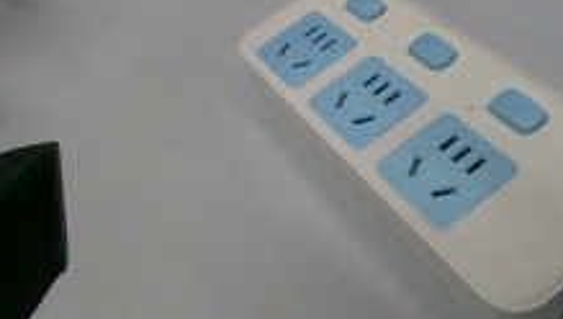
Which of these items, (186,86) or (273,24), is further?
(186,86)

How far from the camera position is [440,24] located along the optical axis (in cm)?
22.2

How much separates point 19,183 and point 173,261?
158 mm

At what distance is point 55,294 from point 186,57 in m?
0.14

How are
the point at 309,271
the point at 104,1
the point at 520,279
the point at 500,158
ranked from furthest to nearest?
the point at 104,1 > the point at 309,271 > the point at 500,158 > the point at 520,279

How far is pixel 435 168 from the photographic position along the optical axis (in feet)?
0.62

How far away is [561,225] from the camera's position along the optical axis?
16.6 cm

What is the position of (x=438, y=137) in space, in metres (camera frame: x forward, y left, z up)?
(0.194, -0.054, 0.008)

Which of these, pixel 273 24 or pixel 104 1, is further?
pixel 104 1

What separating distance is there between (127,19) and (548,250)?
27.3 cm

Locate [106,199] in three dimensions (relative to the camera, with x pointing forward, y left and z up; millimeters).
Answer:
(264, 82, -18)

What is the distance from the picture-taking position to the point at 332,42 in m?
0.23

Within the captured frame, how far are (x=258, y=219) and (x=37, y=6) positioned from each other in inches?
10.25

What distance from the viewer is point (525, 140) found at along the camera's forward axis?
0.603 ft

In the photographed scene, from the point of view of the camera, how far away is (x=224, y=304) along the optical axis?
217 millimetres

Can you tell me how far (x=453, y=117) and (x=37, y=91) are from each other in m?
0.25

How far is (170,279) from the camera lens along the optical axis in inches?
9.04

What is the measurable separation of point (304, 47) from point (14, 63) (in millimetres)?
217

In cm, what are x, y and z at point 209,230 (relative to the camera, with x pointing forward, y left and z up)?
(23.7, 3.0, -2.9)

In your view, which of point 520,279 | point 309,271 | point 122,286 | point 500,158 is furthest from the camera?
point 122,286

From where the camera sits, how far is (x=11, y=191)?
0.08 metres

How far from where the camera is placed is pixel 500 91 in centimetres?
19.7

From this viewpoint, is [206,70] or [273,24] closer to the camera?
[273,24]
